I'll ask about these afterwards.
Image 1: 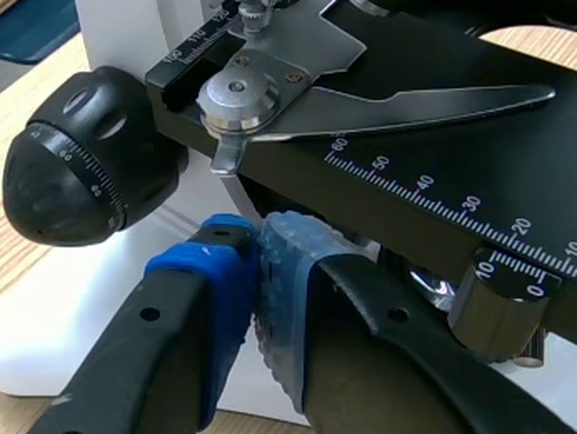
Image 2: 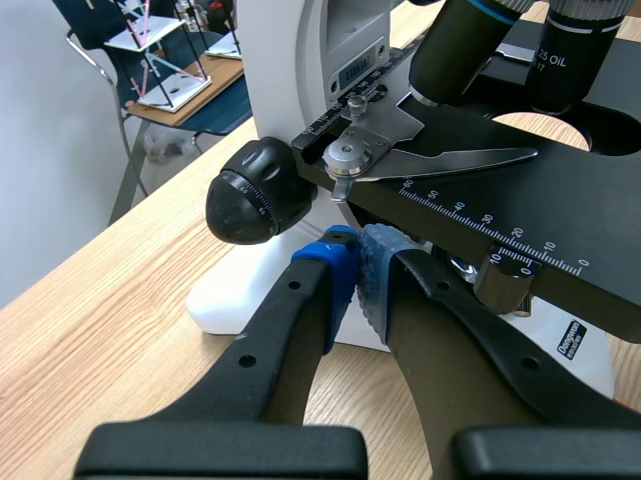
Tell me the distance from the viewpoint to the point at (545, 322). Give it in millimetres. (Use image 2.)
229 millimeters
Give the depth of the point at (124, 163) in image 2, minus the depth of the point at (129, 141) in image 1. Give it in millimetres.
1217 millimeters
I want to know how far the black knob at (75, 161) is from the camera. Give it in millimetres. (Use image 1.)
202 millimeters
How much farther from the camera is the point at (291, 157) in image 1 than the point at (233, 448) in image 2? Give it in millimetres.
100 millimeters
